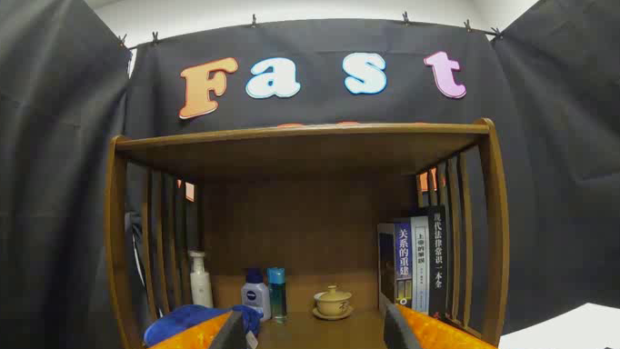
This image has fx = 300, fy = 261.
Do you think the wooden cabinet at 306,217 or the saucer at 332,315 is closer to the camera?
The saucer
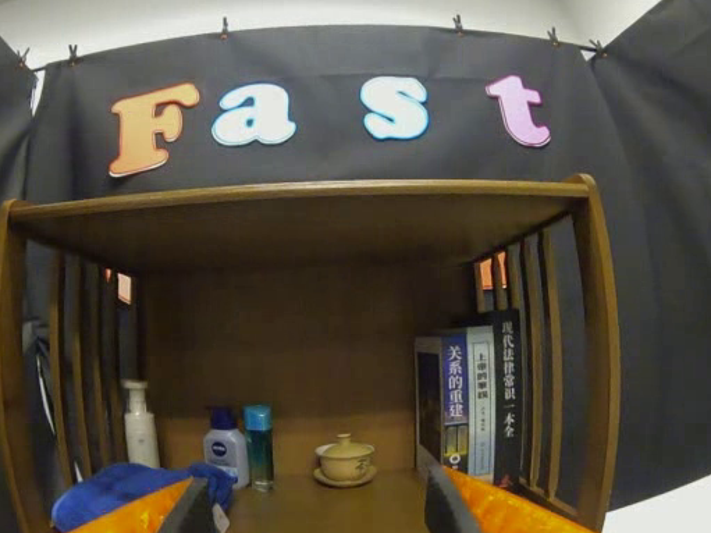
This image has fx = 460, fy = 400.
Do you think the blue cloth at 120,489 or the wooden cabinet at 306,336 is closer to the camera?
The blue cloth
